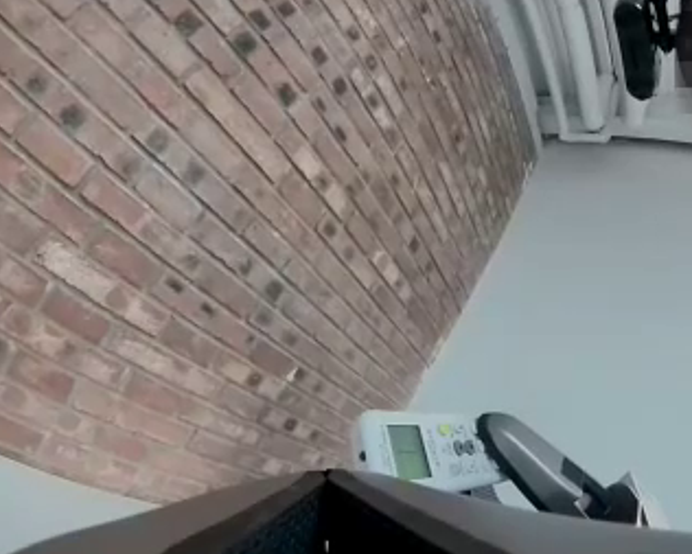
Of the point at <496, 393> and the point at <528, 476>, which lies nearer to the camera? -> The point at <528, 476>
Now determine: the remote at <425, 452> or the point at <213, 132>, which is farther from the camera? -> The point at <213, 132>
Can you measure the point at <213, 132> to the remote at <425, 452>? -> 53.8 cm
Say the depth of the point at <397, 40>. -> 73.0 cm
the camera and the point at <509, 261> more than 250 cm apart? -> No
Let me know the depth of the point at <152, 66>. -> 41.3 cm
